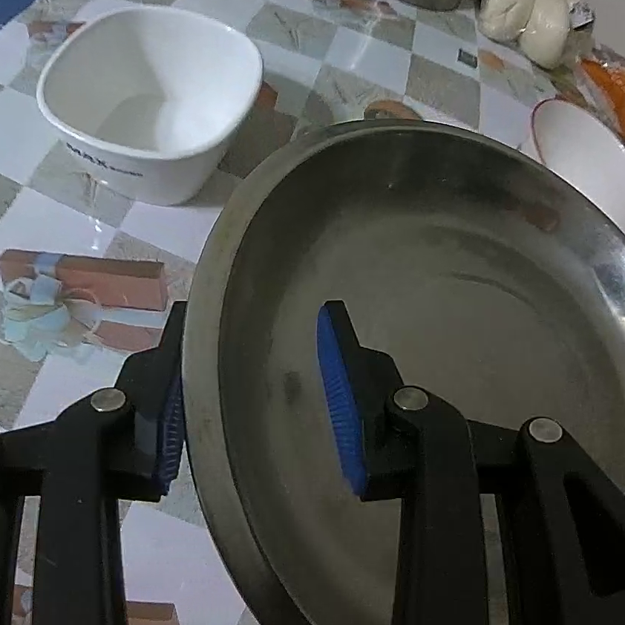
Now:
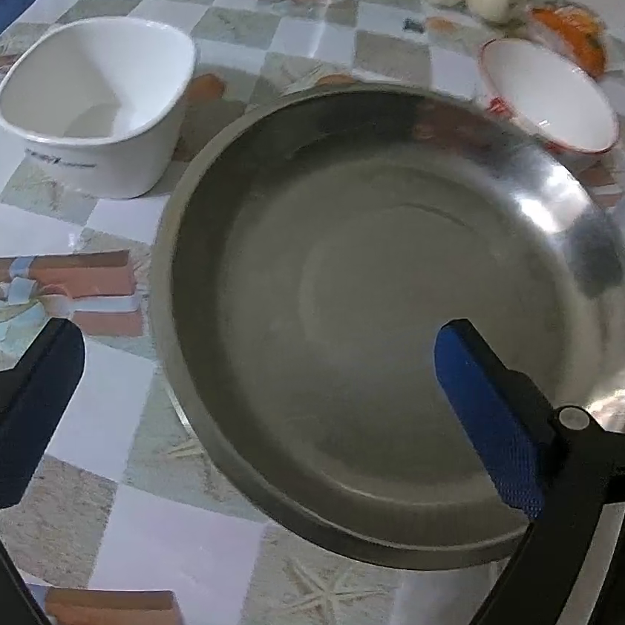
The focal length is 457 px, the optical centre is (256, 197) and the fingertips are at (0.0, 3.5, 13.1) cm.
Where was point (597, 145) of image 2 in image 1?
out of view
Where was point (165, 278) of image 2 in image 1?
[215, 307]
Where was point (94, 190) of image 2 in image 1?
[132, 191]
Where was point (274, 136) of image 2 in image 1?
[343, 170]
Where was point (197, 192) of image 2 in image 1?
[255, 218]
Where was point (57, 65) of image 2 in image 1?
[108, 51]
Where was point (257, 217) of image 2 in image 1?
[316, 256]
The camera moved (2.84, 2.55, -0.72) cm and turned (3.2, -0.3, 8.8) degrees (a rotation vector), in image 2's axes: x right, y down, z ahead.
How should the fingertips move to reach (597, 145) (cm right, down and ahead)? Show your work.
In image 1: out of view, so can't triangulate
Depth ≈ 24.3 cm
Right of the camera ≈ 23.0 cm
Down from the camera ≈ -3.5 cm
Offset = (right, down, depth) − fingertips = (23.0, -3.5, 24.3) − (0.0, 3.5, 13.1) = (23.0, -7.0, 11.2) cm
Between the fingers? no
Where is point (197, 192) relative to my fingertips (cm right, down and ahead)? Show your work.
In image 1: (255, 218)
Lens distortion: small
Without the rotation = (255, 218) rotated by (-3.2, 0.3, -8.8) degrees = (263, 243)
Parallax in x = 263 − 197 = 66 px
Pixels from centre = 263 − 256 = 7 px
Depth = (focal length × move right − pixels from centre × move ahead) / parallax = (457 × 2.84 − 7 × (-0.72)) / 66 = (1297.88 − (-5.04)) / 66 = 1302.92 / 66 = 19.7 cm
Right of the camera = (x − centre x) × depth / focal length = (197 − 256) × 19.7 / 457 = -2.5 cm
Down from the camera = (y − centre y) × depth / focal length = (192 − 197) × 19.7 / 457 = -0.2 cm
Offset = (right, down, depth) − fingertips = (-2.5, -0.2, 19.7) − (0.0, 3.5, 13.1) = (-2.5, -3.7, 6.6) cm
Between the fingers? no
